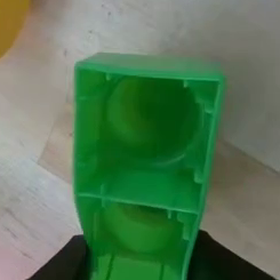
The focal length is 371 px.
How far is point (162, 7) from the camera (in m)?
0.109
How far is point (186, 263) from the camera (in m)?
0.093
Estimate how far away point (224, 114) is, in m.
0.113
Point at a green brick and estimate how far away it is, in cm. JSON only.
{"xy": [144, 175], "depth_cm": 9.4}
